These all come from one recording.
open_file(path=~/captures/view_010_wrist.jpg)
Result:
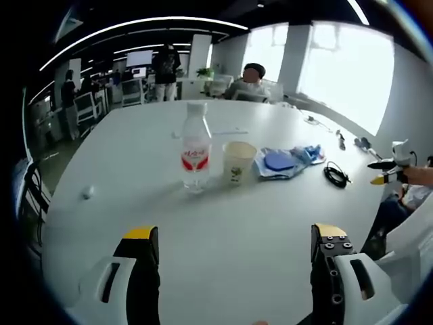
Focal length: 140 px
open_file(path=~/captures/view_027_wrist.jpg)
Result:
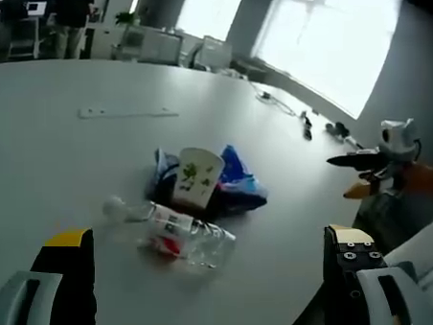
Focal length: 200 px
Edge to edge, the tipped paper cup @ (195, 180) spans 6.0 centimeters.
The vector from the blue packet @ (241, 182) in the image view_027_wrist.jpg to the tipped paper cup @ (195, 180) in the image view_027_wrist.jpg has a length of 9.1 centimeters.
